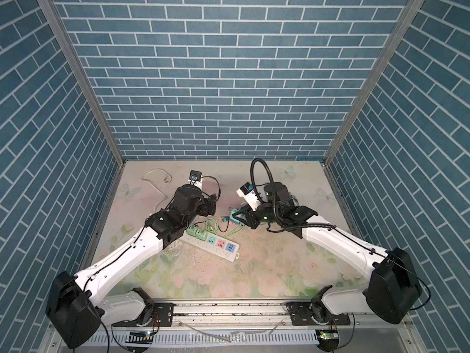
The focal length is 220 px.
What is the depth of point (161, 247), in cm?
53.2
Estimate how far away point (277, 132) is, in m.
1.137
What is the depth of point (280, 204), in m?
0.635
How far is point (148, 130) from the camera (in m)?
1.122
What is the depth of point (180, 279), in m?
0.832
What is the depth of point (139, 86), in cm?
94.4
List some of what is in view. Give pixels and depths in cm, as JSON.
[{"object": "white power strip cord", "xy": [169, 177], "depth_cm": 113.7}]
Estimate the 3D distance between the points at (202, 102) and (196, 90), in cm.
6.4
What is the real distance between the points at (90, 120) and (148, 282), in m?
0.763
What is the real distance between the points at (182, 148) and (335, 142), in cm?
83.8
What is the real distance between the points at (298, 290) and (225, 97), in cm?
84.8
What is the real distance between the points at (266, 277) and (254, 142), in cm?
67.5
